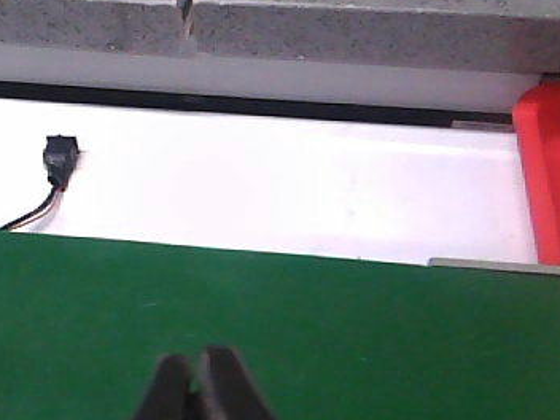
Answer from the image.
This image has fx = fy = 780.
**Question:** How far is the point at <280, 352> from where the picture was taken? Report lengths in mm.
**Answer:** 339

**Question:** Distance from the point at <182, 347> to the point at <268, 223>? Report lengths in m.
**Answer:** 0.153

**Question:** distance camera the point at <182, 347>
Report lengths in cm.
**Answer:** 33.9

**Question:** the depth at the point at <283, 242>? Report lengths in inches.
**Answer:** 18.5

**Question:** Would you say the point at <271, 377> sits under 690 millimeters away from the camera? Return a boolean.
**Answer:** true

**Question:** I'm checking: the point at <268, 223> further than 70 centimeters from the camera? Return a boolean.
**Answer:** false

